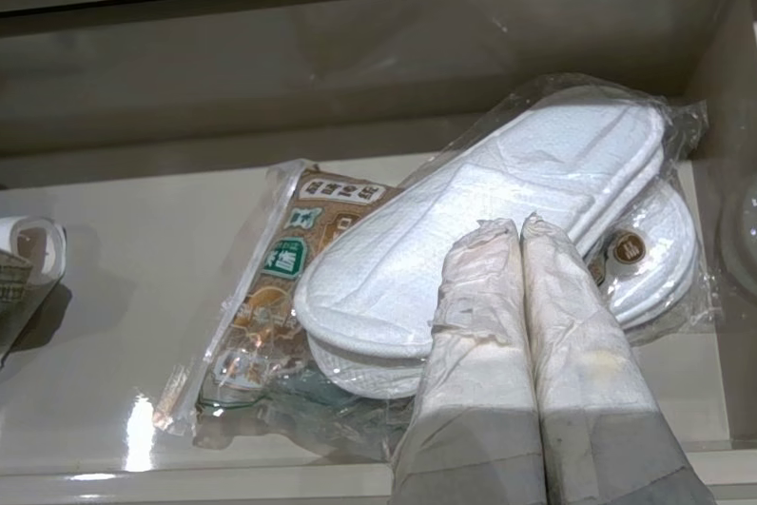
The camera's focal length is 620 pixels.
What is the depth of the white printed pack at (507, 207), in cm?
37.6
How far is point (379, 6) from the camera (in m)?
0.362
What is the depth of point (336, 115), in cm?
47.9
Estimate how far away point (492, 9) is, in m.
0.365
